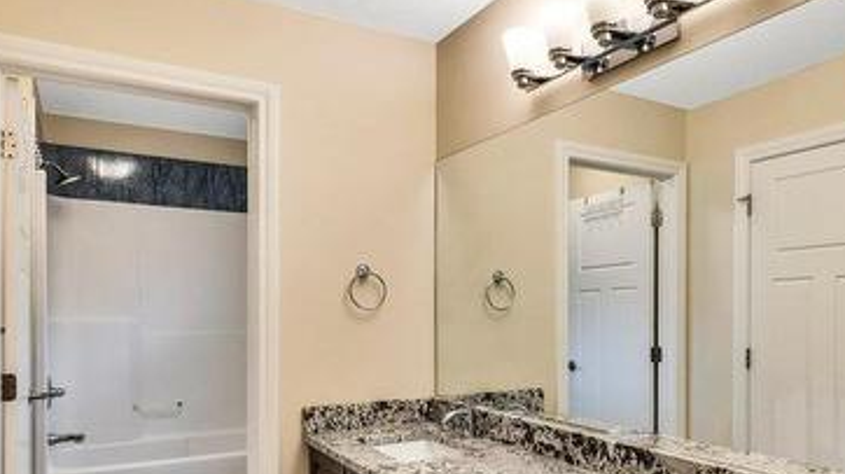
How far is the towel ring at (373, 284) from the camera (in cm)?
242.1
